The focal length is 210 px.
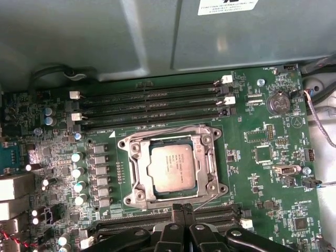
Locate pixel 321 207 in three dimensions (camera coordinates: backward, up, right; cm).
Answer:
(-22.2, -8.6, 16.5)

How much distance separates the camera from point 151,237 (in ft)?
0.329

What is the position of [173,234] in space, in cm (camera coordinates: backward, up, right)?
(-9.8, -5.0, 0.2)

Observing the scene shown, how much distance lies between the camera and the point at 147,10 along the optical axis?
104mm

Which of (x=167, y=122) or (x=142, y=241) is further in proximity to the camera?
(x=167, y=122)

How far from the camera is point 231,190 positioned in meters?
0.206

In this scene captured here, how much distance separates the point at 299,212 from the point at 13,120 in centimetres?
30.0

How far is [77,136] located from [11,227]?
0.098m

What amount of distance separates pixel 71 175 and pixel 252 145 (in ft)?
0.600

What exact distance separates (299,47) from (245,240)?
16.6cm

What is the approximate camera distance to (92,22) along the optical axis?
0.114 m

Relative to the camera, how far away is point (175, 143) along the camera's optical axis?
20.2cm

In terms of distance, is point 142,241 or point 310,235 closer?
point 142,241

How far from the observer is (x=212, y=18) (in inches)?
4.61

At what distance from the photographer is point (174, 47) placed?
15.1cm

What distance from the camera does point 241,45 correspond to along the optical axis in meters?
0.160

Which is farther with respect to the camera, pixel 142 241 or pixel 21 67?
pixel 21 67

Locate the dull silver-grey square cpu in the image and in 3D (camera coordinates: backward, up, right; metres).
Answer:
(171, 165), at (-0.198, -0.036, 0.004)

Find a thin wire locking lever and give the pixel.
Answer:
(200, 206)
